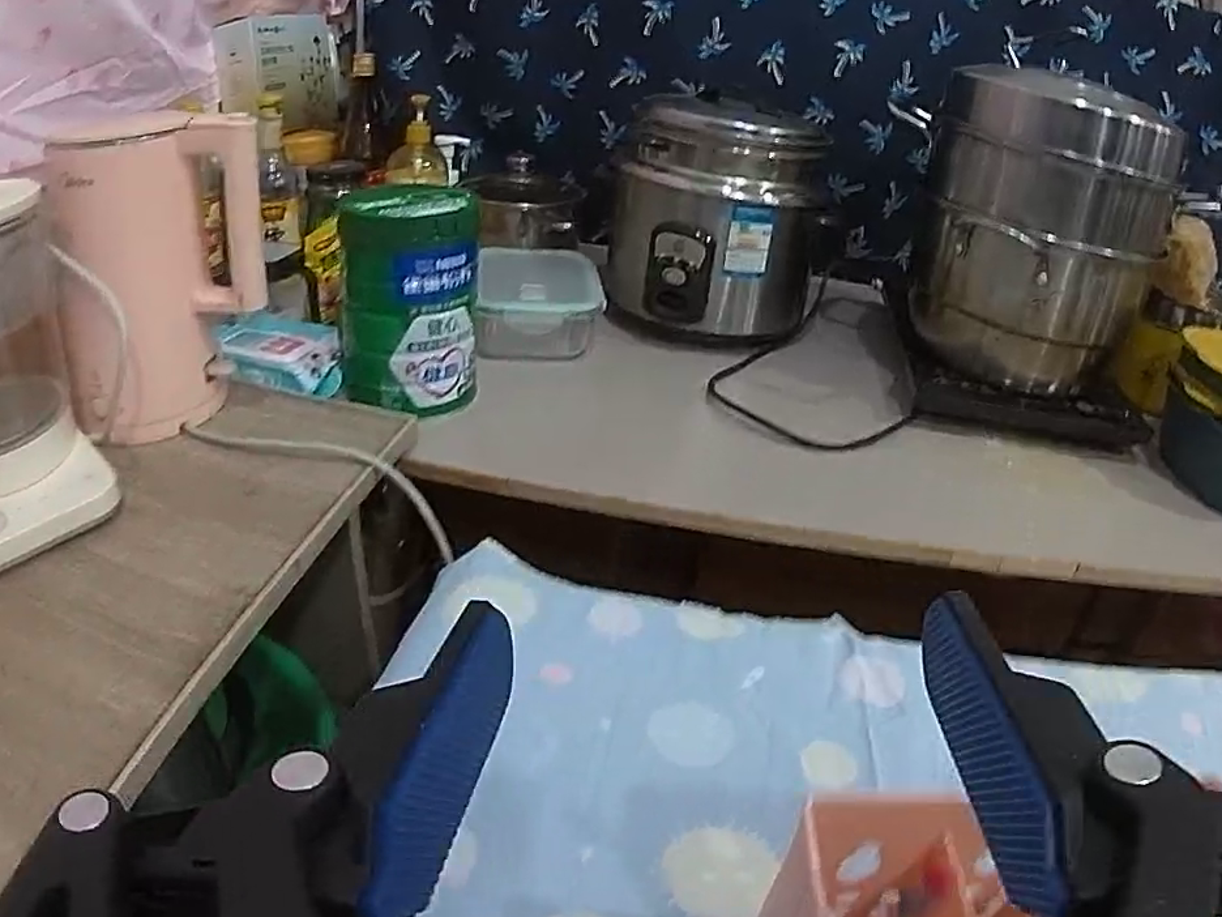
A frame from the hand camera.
Input: For a two-finger grasp, how wide is the rice cooker? Tell me briefly.
Output: Maybe 231 mm.
Input: Distance of the rice cooker at pixel x=718, y=235 relative to the counter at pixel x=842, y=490? Tell me briefly.
Output: Roughly 310 mm.
Input: Which is farther from the spot the photo was taken from, the counter or the rice cooker? Answer in a sentence.
Output: The rice cooker is deeper.
